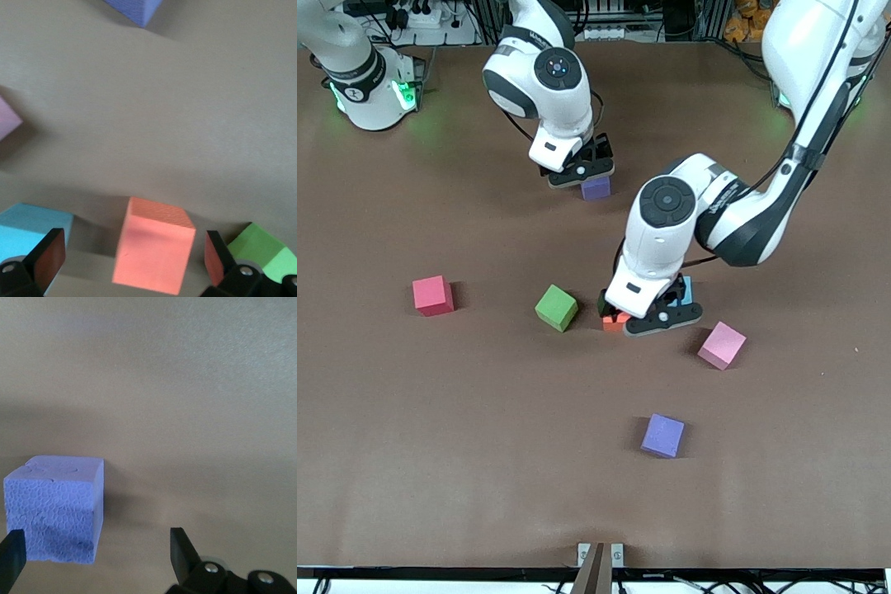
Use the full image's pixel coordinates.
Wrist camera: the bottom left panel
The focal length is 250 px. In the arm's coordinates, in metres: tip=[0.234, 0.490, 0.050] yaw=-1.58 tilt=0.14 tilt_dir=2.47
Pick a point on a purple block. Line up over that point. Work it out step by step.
Purple block: pixel (55, 517)
Where the gripper would land: (98, 531)
Offset right in the picture ≈ -0.025 m
Offset up in the picture ≈ 0.016 m
Picture right, in the arm's axes = (cos(yaw), sin(yaw)) = (cos(-1.58), sin(-1.58)) = (-0.009, -1.000)
Picture up, in the arm's axes = (-sin(yaw), cos(yaw)) = (1.000, -0.009)
Move = offset right × picture right + offset up × picture up = -0.025 × (-0.009, -1.000) + 0.016 × (1.000, -0.009) = (0.016, 0.025) m
New position = tip + move = (0.234, 0.490) + (0.016, 0.025) = (0.250, 0.515) m
Distance to move = √(0.016² + 0.025²) = 0.030 m
Lined up to begin with (within 0.02 m)? 0.030 ≥ 0.02, so no
